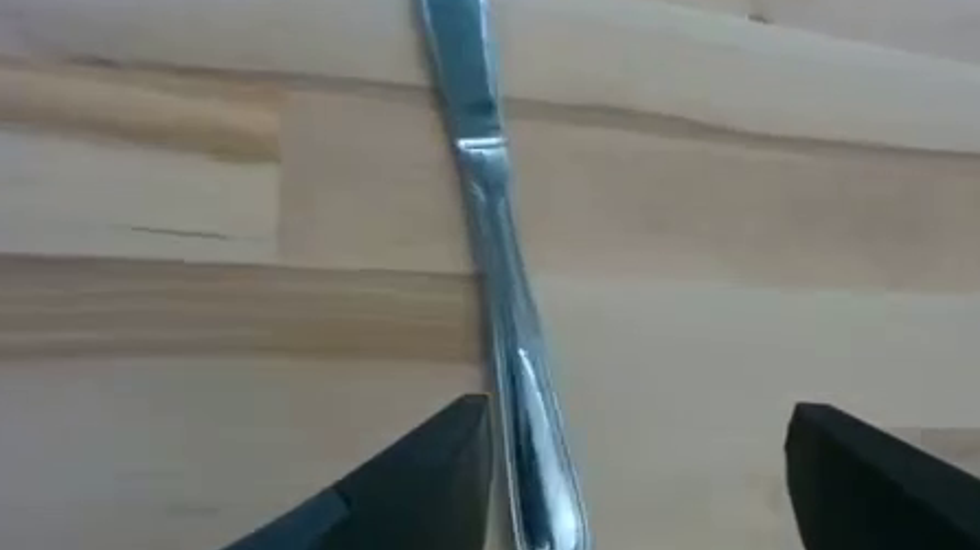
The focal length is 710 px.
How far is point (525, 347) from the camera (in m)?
0.18
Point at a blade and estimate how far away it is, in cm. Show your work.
Position in the image: (461, 77)
Edges: (424, 24), (485, 14)
Size in pixels = √((485 - 424)² + (24 - 14)²) = 62 px
Real size ≈ 1.7 cm
Distance from the camera = focal length · real size / size in pixels = 710 · 1.7 / 62 = 19.5 cm
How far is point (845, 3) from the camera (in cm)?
24.5
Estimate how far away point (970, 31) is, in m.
0.27
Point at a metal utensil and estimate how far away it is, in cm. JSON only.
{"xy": [553, 518], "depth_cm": 17.8}
